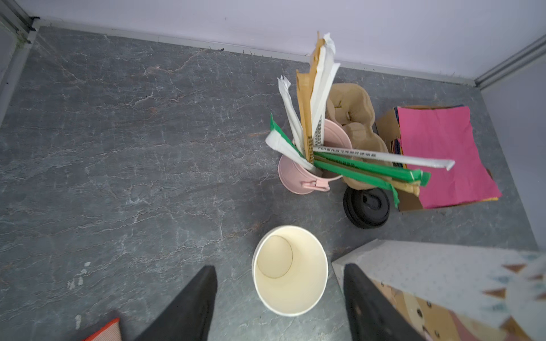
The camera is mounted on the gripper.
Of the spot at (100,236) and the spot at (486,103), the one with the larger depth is the spot at (486,103).
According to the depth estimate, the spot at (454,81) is 23.0 inches from the camera.
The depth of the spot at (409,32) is 18.0 inches.
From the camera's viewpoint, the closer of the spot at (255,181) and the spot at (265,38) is the spot at (255,181).
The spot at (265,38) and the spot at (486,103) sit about 26.7 inches from each other.
